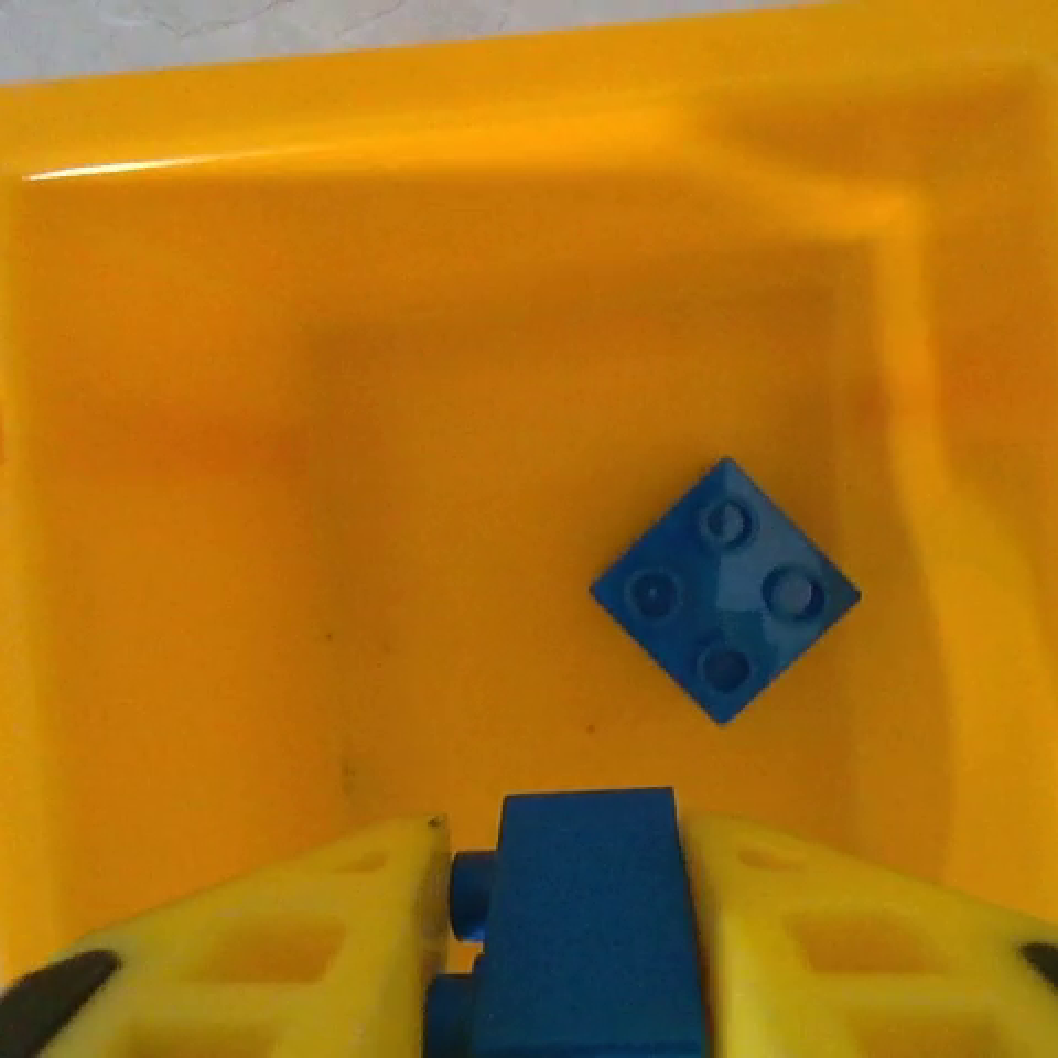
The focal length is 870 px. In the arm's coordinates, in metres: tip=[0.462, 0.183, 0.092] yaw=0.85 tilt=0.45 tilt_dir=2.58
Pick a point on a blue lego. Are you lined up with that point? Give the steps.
Blue lego: at (587, 970)
Going straight down, the gripper lands at: (563, 858)
Offset right in the picture ≈ 0.003 m
Offset up in the picture ≈ -0.001 m
Picture right, in the arm's axes = (cos(yaw), sin(yaw)) = (cos(0.85), sin(0.85)) = (0.660, 0.751)
Picture up, in the arm's axes = (-sin(yaw), cos(yaw)) = (-0.751, 0.660)
Move = offset right * picture right + offset up * picture up = 0.003 * (0.660, 0.751) + (-0.001) * (-0.751, 0.660) = (0.003, 0.002) m
New position = tip + move = (0.462, 0.183) + (0.003, 0.002) = (0.465, 0.185) m
Distance to move = sqrt(0.003^2 + 0.002^2) = 0.004 m
Lined up (within 0.02 m)? 0.004 < 0.02, so yes
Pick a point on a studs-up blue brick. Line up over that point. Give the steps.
Studs-up blue brick: at (724, 589)
Going straight down, the gripper lands at: (563, 858)
Offset right in the picture ≈ 0.023 m
Offset up in the picture ≈ 0.025 m
Picture right, in the arm's axes = (cos(yaw), sin(yaw)) = (cos(0.85), sin(0.85)) = (0.660, 0.751)
Picture up, in the arm's axes = (-sin(yaw), cos(yaw)) = (-0.751, 0.660)
Move = offset right * picture right + offset up * picture up = 0.023 * (0.660, 0.751) + 0.025 * (-0.751, 0.660) = (-0.004, 0.034) m
New position = tip + move = (0.462, 0.183) + (-0.004, 0.034) = (0.458, 0.217) m
Distance to move = sqrt((-0.004)^2 + 0.034^2) = 0.034 m
Lined up to begin with (within 0.02 m)? 0.034 >= 0.02, so no
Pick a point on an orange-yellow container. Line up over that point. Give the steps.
Orange-yellow container: at (331, 353)
Going straight down, the gripper lands at: (563, 858)
Offset right in the picture ≈ -0.046 m
Offset up in the picture ≈ 0.067 m
Picture right, in the arm's axes = (cos(yaw), sin(yaw)) = (cos(0.85), sin(0.85)) = (0.660, 0.751)
Picture up, in the arm's axes = (-sin(yaw), cos(yaw)) = (-0.751, 0.660)
Move = offset right * picture right + offset up * picture up = -0.046 * (0.660, 0.751) + 0.067 * (-0.751, 0.660) = (-0.081, 0.010) m
New position = tip + move = (0.462, 0.183) + (-0.081, 0.010) = (0.381, 0.193) m
Distance to move = sqrt((-0.081)^2 + 0.010^2) = 0.082 m
Lined up to begin with (within 0.02 m)? 0.082 >= 0.02, so no
